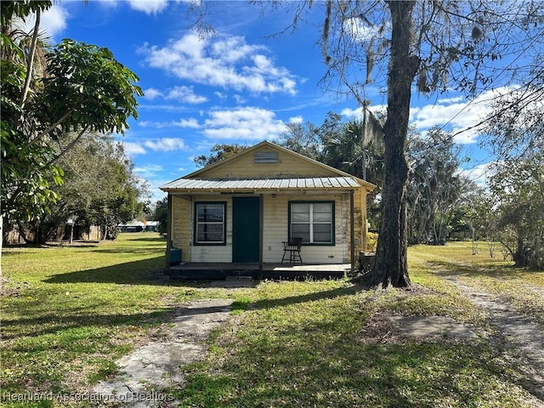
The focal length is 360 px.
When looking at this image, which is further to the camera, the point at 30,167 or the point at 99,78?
the point at 99,78

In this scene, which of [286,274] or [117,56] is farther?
[286,274]

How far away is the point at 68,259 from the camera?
16.6 m

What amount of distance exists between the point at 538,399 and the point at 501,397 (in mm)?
379

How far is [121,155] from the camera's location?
35375 mm

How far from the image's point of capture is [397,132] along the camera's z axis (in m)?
8.33

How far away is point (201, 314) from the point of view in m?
6.57

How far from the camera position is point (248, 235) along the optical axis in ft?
40.1

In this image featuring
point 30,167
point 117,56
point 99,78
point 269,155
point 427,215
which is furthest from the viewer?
point 427,215

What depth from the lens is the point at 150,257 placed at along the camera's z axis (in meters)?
18.6

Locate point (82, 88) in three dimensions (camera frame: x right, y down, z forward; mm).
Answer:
(-2884, -1756, 5539)

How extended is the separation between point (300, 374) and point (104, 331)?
310 centimetres

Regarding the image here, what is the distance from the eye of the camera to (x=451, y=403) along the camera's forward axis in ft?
11.2

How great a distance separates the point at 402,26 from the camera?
7.82 metres

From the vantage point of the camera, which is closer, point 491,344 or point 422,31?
point 491,344

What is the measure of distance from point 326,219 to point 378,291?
443 cm

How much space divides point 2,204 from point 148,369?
399 centimetres

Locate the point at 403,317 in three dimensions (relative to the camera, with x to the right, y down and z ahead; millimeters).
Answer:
(2227, 1924, 6160)

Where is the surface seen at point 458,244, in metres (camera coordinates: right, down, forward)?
(19.92, 4.31, 38.78)

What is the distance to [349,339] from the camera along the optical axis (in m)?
5.07

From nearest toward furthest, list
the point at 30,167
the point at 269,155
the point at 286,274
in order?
the point at 30,167 < the point at 286,274 < the point at 269,155

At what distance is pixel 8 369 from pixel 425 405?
4.30 meters

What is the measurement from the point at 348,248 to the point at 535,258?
299 inches
